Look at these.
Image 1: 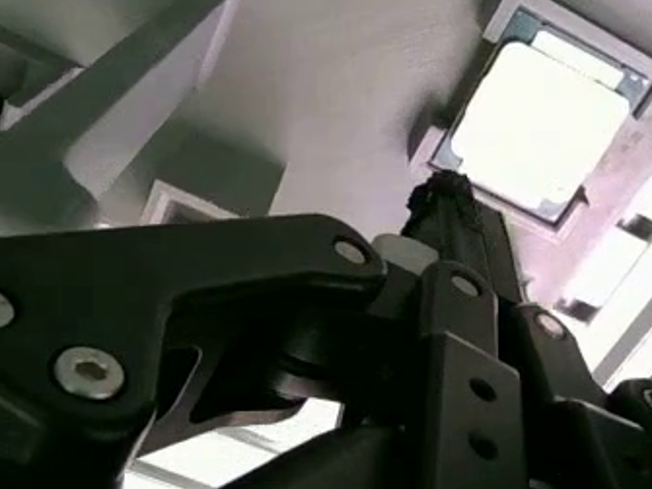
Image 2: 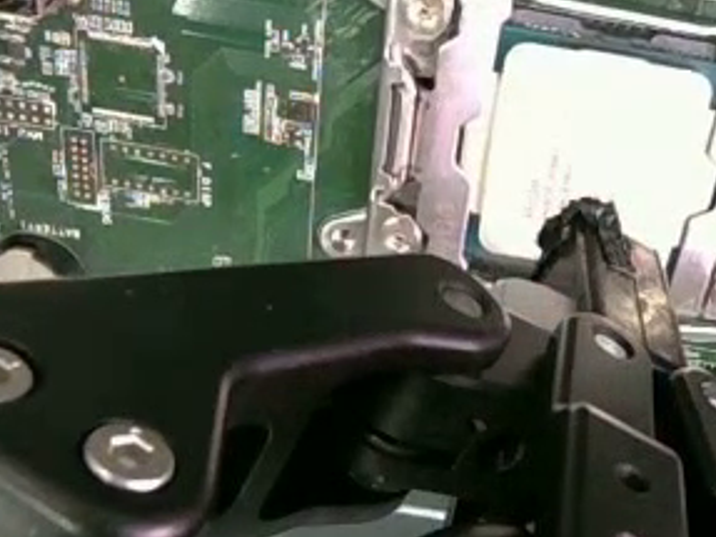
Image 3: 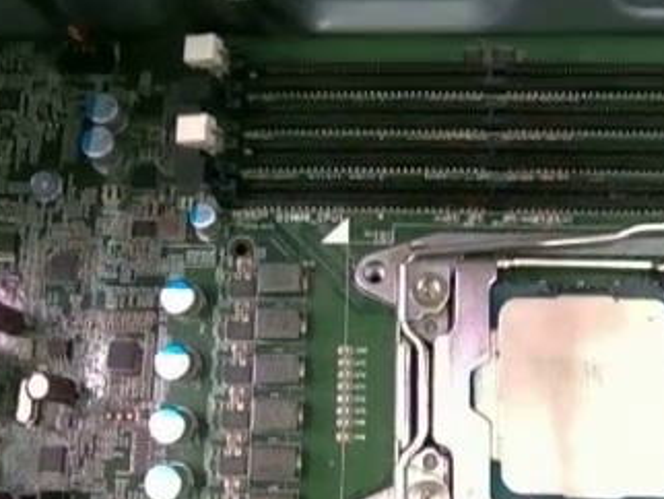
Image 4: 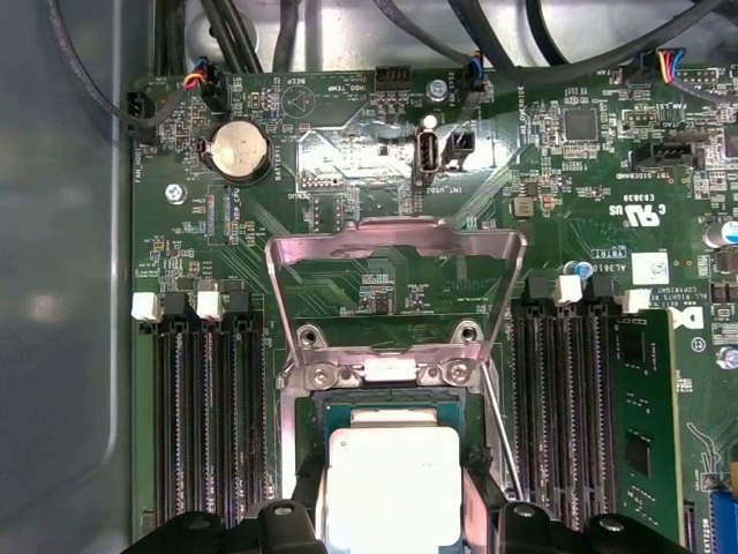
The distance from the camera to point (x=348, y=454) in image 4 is 146 mm.
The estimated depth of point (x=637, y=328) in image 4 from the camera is 143 mm.
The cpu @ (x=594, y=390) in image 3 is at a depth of 177 mm.
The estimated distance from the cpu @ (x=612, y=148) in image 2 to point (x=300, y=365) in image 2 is 109 mm.
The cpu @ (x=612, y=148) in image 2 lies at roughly 185 mm from the camera.
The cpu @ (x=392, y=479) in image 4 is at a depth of 143 mm.
